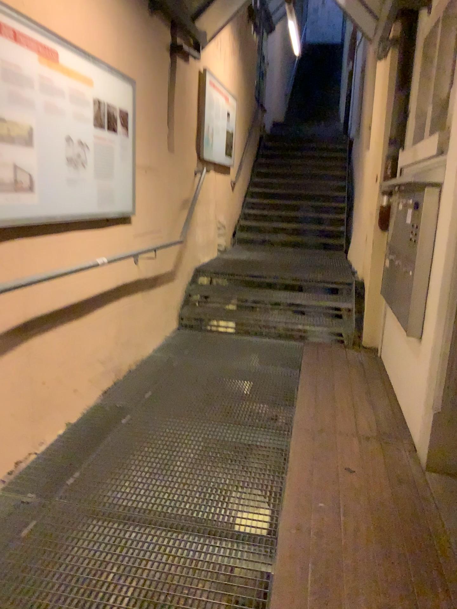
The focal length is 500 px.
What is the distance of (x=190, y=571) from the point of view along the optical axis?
1772mm

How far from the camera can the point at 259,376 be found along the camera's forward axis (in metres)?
3.69

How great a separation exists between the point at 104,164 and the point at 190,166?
1892mm

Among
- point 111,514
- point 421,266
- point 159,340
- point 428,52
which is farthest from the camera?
point 159,340

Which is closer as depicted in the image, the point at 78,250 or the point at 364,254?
the point at 78,250

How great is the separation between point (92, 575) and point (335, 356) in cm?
286

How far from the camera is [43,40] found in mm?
2320

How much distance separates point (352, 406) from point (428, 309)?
1.01 meters

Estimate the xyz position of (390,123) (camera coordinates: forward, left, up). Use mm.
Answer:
(4078, -1318, 1411)

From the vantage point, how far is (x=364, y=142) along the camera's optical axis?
4.29m

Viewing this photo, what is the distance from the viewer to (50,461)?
2391 mm

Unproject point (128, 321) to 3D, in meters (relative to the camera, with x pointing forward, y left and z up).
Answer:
(3.65, 0.72, -0.17)

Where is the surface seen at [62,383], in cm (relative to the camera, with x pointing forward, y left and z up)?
(272, 89, -46)

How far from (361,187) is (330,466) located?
2.63m

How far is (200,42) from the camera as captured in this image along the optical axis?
14.8 ft

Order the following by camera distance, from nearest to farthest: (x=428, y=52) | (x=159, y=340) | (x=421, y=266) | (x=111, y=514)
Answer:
(x=111, y=514) → (x=421, y=266) → (x=428, y=52) → (x=159, y=340)

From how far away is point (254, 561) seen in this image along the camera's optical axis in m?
1.83

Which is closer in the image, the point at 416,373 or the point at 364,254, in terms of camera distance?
the point at 416,373

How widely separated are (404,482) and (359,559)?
617mm

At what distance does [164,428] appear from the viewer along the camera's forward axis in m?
2.82

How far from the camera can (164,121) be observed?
426 cm

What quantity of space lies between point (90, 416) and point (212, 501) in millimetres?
1033

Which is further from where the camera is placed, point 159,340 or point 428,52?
point 159,340
